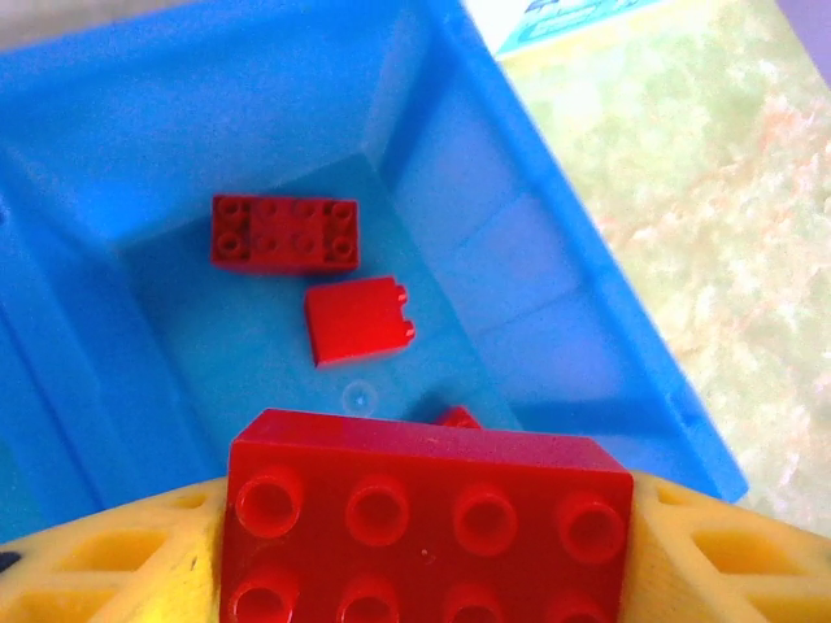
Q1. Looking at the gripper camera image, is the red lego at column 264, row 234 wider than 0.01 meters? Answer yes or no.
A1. yes

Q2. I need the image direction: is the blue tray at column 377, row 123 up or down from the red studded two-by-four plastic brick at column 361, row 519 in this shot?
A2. up

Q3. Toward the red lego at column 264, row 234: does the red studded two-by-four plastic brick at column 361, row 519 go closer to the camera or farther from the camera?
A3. farther

